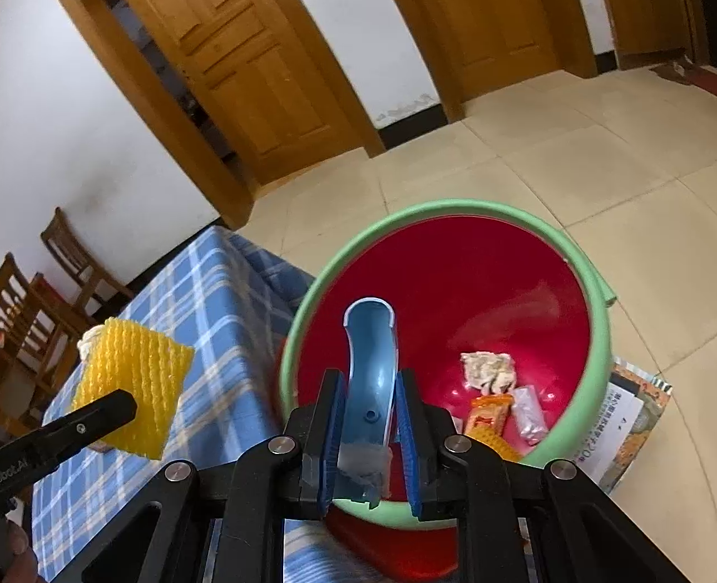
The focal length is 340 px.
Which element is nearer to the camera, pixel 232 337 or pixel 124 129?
pixel 232 337

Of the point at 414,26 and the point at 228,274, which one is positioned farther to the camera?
the point at 414,26

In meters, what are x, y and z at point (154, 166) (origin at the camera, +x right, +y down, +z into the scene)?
(-1.128, -0.679, 1.555)

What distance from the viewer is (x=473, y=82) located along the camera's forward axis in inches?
61.75

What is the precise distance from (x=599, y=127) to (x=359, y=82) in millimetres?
1093

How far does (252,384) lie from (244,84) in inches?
76.29

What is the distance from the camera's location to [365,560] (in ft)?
0.563

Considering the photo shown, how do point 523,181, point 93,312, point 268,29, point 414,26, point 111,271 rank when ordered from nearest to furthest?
point 523,181 < point 414,26 < point 268,29 < point 111,271 < point 93,312

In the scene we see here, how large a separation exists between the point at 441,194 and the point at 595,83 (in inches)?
48.08

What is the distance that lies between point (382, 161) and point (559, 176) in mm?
870

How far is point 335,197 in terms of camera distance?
1561mm

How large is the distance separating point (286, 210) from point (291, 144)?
0.469 m

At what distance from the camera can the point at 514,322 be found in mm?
351

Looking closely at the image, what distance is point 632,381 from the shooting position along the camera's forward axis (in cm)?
30.2

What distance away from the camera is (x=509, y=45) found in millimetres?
1410

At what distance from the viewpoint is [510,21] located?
1.304 m

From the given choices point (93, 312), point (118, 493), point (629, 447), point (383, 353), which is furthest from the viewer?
point (93, 312)

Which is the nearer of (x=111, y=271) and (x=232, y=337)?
(x=232, y=337)

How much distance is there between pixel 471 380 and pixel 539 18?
6.771ft

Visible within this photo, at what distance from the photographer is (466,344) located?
1.333 ft

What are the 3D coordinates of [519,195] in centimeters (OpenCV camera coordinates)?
(52.7, -31.6, 100.8)

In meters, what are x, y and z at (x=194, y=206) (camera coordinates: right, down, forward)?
(-0.944, -0.487, 1.776)

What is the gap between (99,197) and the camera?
5.240 ft
